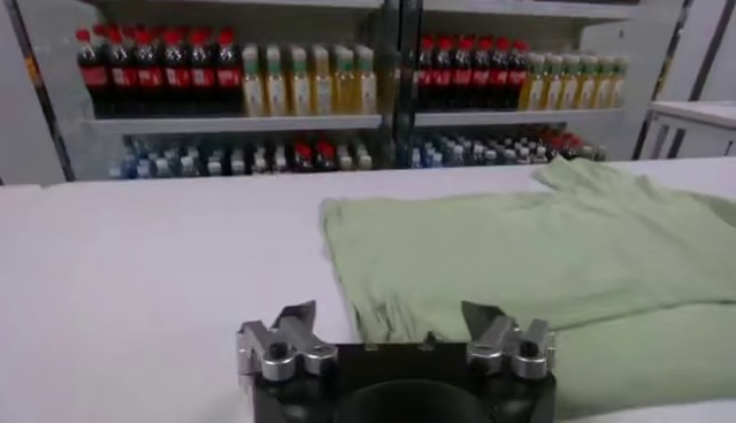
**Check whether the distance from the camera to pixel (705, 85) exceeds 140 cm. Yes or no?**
Yes

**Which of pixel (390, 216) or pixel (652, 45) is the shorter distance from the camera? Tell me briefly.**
Pretty sure it's pixel (390, 216).

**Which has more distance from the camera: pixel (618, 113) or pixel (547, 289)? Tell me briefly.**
Pixel (618, 113), by depth.

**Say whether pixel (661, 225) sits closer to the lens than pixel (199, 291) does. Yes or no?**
No

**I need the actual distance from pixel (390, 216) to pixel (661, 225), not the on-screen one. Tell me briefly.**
Straight line: 34.0 cm.

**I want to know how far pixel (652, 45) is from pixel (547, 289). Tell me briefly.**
I'd say 150.7 cm.

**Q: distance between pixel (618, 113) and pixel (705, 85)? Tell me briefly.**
The distance is about 132.9 cm.

